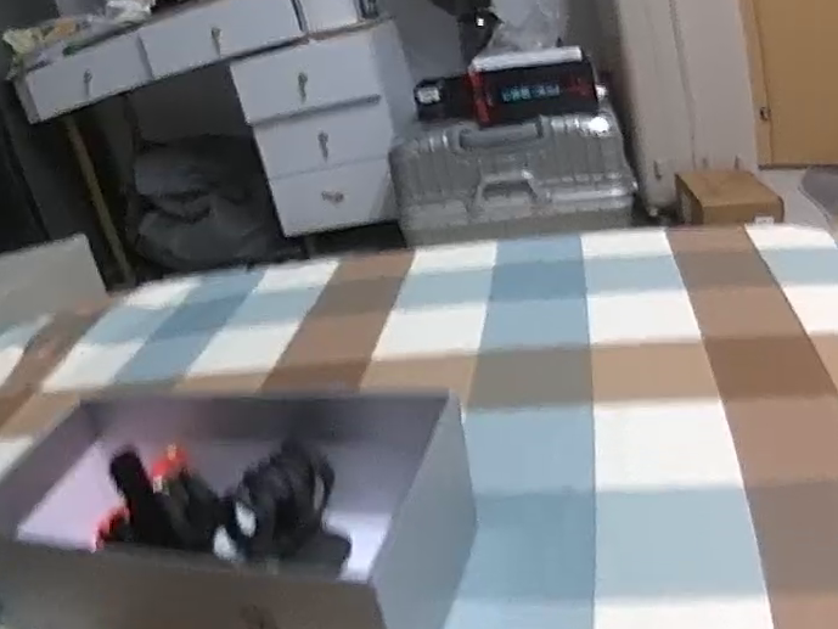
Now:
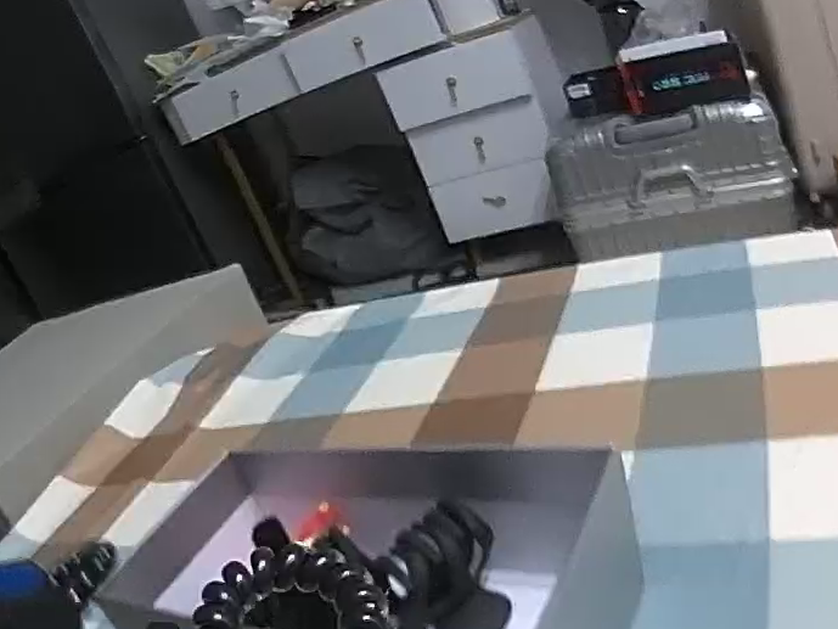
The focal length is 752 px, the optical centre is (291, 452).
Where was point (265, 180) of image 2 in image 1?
[108, 164]
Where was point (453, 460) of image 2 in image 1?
[300, 403]
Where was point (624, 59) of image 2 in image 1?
[477, 68]
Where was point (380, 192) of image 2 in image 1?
[220, 183]
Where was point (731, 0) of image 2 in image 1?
[591, 21]
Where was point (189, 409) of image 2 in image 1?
[30, 372]
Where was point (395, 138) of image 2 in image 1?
[241, 129]
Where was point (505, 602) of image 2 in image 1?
[344, 541]
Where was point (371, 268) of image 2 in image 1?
[205, 256]
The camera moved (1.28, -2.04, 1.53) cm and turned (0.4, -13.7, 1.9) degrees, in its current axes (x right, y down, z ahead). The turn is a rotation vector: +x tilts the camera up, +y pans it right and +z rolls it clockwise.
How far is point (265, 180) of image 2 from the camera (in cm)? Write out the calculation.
Same point in image 1: (108, 164)
Lens distortion: too large to triangulate
Estimated depth: about 213.2 cm
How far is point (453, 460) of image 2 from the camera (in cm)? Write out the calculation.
Same point in image 1: (300, 403)
Lens distortion: small
Without the rotation = (300, 403) rotated by (-0.4, 13.7, -1.9) degrees = (482, 403)
Parallax in y = 403 - 460 = -57 px
Pixels from centre = 403 - 452 = -49 px
Depth = (focal length * move down - pixels from centre * move ahead) / parallax = (752 * (-2.04) - (-49) * 1.53) / (-57) = (-1534.08 - (-74.97)) / (-57) = -1459.11 / (-57) = 25.6 cm
